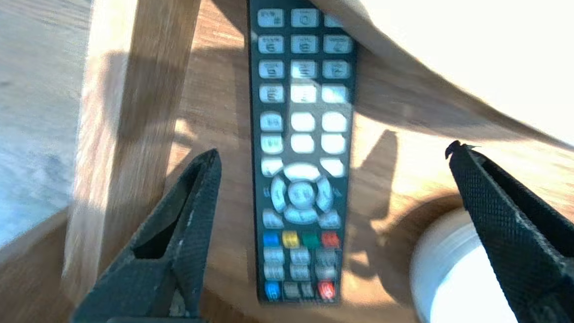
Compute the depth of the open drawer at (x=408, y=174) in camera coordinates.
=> 175 mm
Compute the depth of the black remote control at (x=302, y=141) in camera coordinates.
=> 153 mm
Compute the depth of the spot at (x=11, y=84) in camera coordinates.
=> 589 mm
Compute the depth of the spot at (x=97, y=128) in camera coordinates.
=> 104 mm
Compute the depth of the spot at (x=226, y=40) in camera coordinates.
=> 159 mm
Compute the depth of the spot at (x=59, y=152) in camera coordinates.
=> 628 mm
